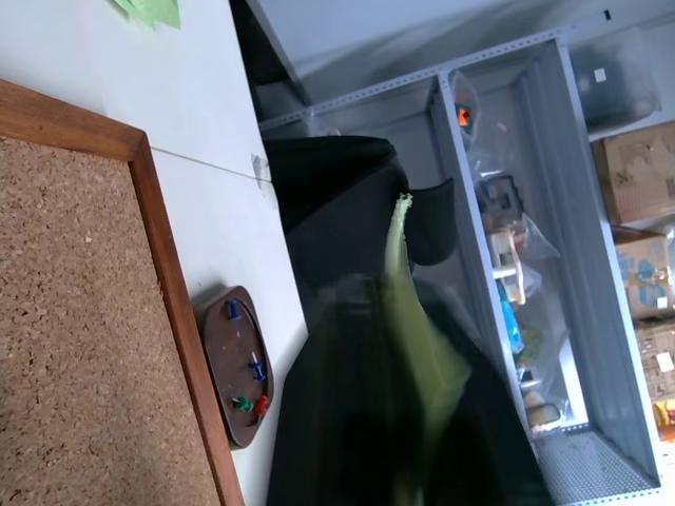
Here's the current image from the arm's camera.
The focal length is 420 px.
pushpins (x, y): x=255, y=367
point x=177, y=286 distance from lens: 21.5 cm
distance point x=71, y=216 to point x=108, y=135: 4.6 cm
